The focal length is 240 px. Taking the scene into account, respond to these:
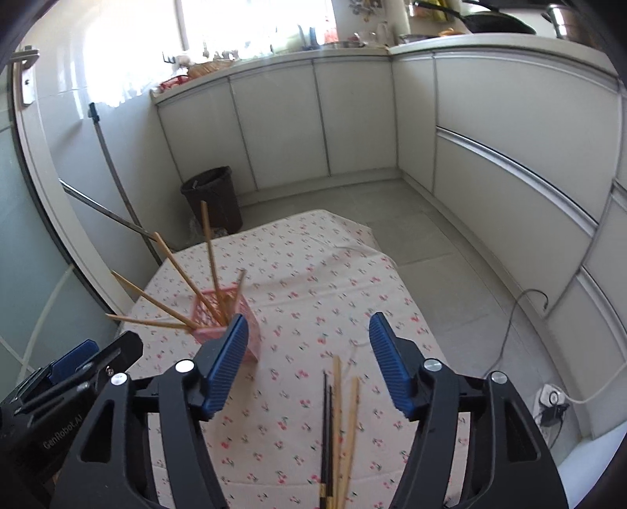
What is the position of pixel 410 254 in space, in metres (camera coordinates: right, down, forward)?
(0.371, -0.018, 0.838)

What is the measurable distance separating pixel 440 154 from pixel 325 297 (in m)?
0.801

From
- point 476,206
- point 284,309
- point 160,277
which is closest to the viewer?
point 284,309

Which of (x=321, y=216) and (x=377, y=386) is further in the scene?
(x=321, y=216)

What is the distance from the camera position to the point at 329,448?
225 mm

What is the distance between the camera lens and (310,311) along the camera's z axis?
1.316ft

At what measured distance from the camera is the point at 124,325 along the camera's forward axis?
1.410 feet

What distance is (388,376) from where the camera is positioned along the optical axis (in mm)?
83

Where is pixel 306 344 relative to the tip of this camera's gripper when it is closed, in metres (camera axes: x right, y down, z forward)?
(-0.005, 0.094, 0.224)

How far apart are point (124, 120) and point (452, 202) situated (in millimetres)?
1374

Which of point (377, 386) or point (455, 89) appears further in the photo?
point (455, 89)

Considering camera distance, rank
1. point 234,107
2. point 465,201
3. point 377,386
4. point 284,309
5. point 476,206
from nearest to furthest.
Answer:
point 377,386 → point 284,309 → point 476,206 → point 465,201 → point 234,107

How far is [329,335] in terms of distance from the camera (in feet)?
1.177

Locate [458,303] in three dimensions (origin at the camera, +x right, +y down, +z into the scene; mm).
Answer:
(463, 137, 638)

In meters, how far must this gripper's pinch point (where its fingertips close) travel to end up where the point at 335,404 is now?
0.211

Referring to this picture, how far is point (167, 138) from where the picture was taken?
3.223ft

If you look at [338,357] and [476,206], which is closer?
[338,357]

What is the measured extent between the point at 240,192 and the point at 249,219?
0.183 m

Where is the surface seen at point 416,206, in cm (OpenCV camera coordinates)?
(52.2, -25.6, 107.5)

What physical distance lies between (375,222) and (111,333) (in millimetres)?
1045

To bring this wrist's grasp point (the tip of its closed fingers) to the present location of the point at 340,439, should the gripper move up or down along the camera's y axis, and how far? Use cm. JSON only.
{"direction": "down", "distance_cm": 18.6}

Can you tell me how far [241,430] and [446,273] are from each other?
2.507 ft

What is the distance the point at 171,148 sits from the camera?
102.3cm

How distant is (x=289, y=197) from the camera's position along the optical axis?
132.8 cm

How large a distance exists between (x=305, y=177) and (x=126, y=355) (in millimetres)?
1263

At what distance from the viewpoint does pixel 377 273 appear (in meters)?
0.442

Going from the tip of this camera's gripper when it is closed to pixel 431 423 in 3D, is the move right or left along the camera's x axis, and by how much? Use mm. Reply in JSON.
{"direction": "right", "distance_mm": 32}
